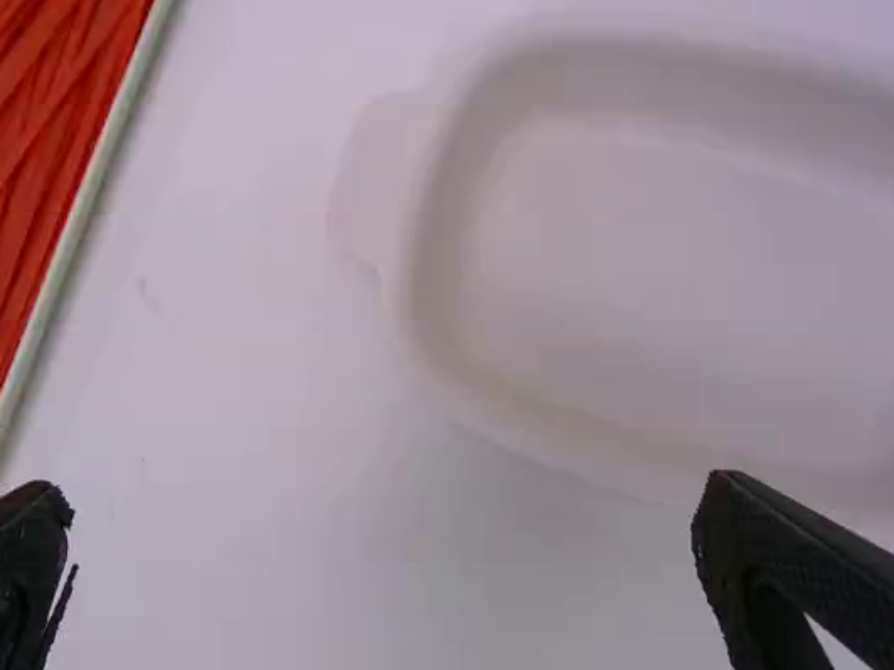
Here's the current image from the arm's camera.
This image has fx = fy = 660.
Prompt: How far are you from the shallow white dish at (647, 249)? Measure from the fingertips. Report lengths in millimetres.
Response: Something like 175 mm.

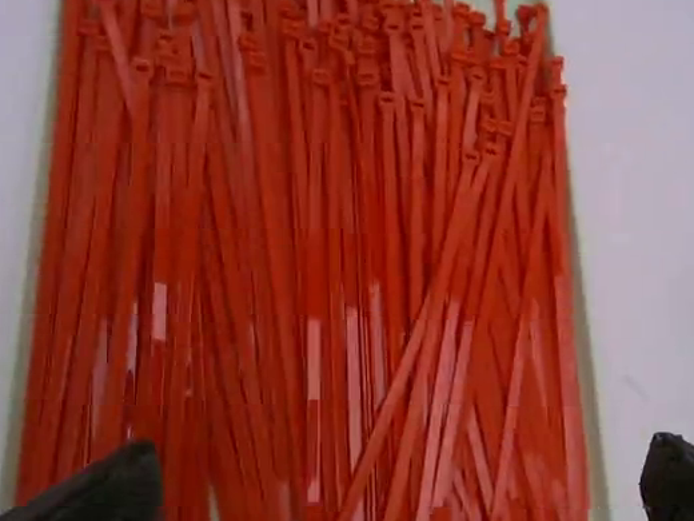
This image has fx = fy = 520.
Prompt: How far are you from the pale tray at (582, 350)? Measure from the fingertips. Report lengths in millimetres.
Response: Something like 211 mm.

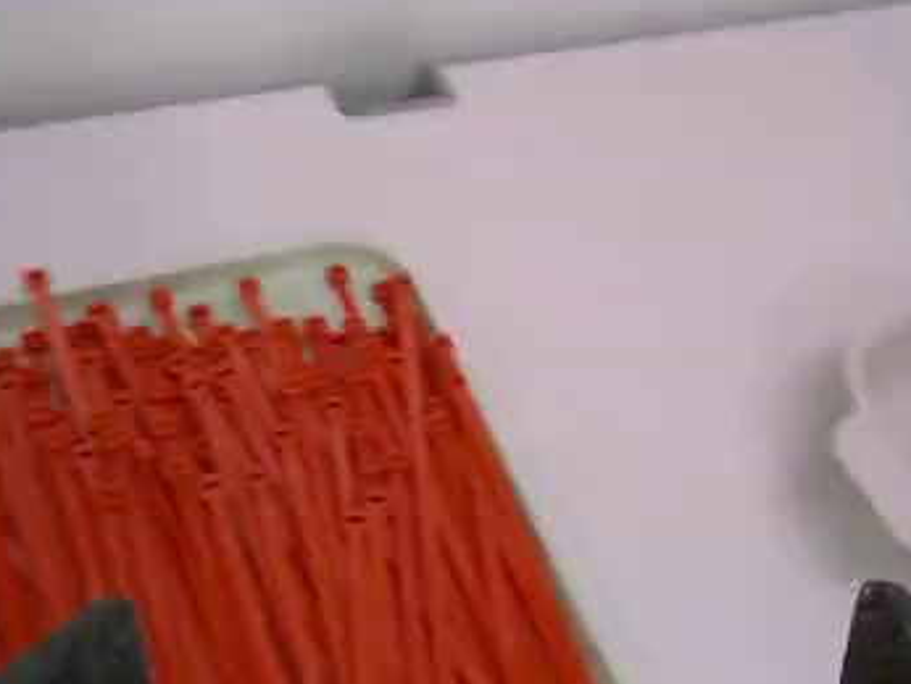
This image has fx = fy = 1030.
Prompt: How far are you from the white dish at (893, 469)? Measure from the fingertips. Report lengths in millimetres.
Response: Something like 327 mm.

